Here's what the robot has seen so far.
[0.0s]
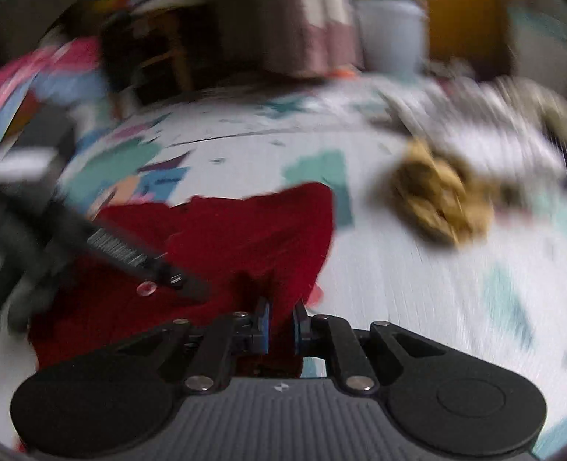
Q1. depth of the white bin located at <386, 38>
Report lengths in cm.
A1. 88.2 centimeters

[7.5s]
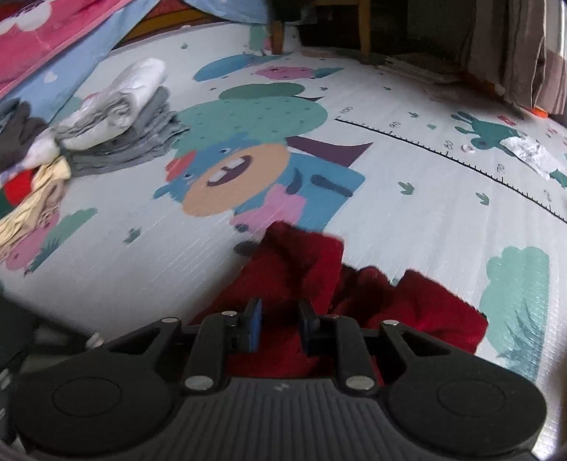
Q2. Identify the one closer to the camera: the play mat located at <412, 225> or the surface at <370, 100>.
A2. The play mat located at <412, 225>

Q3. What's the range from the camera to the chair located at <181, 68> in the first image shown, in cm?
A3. 86.9 centimeters

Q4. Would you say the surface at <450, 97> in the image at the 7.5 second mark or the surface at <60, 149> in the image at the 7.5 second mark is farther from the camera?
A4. The surface at <450, 97> in the image at the 7.5 second mark

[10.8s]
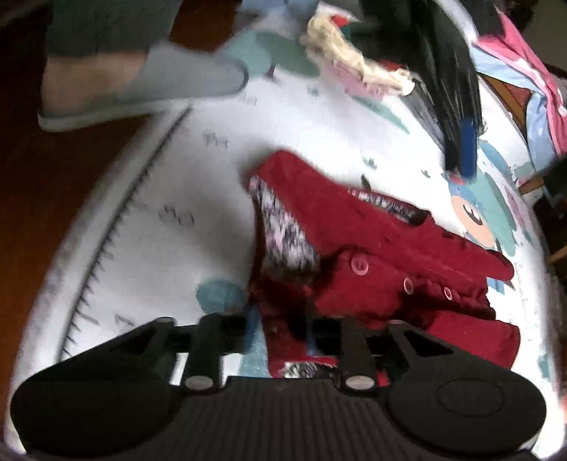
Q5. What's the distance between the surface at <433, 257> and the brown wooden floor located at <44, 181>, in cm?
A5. 39.2 centimeters

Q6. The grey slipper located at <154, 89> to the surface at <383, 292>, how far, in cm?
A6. 30.0 centimeters

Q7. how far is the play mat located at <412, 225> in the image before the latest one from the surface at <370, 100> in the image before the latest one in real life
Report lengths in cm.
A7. 36.1 centimeters

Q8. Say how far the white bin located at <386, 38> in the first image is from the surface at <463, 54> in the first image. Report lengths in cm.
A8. 64.5 centimeters

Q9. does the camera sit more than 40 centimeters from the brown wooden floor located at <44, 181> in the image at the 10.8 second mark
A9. No

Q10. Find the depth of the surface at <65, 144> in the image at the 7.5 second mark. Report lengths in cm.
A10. 34.0 centimeters

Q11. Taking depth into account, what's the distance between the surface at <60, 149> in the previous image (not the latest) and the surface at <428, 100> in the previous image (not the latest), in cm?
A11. 74.3 centimeters

